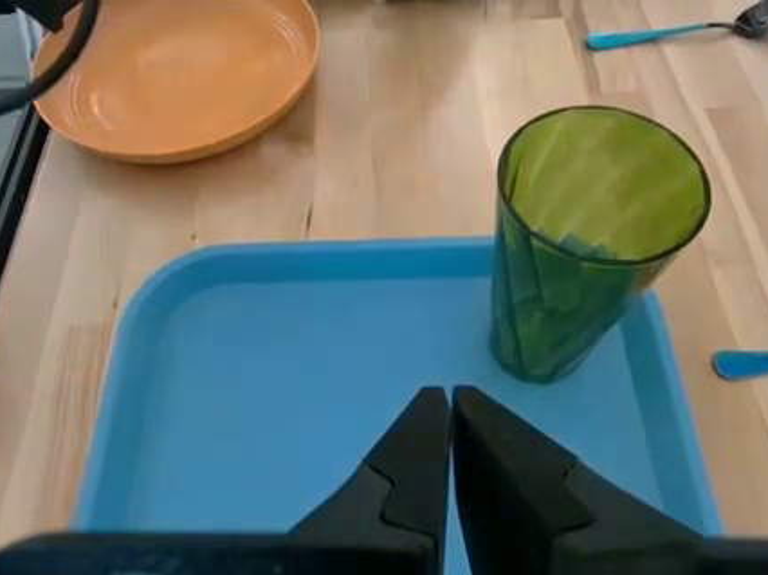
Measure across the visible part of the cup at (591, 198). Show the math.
Real size ≈ 12.1 cm
Edge pixels: (492, 308), (658, 125)
Size in the image = √((658 − 492)² + (308 − 125)²) = 247 px
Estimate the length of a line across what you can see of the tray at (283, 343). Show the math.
Real size ≈ 35.4 cm
Edge pixels: (107, 384), (680, 385)
Size in the image = √((680 − 107)² + (385 − 384)²) = 573 px
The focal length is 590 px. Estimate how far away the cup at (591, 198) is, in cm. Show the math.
Depth = focal length × real size ÷ size in the image = 590 × 12.1 ÷ 247 = 28.9 cm
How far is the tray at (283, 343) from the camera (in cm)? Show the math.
Depth = focal length × real size ÷ size in the image = 590 × 35.4 ÷ 573 = 36.5 cm
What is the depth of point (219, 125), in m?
0.496
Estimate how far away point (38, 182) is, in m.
0.479
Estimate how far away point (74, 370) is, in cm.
39.5
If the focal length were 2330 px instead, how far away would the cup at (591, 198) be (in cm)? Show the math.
Depth = focal length × real size ÷ size in the image = 2330 × 12.1 ÷ 247 = 114.1 cm
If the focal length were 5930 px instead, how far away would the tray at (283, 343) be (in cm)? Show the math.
Depth = focal length × real size ÷ size in the image = 5930 × 35.4 ÷ 573 = 366.4 cm
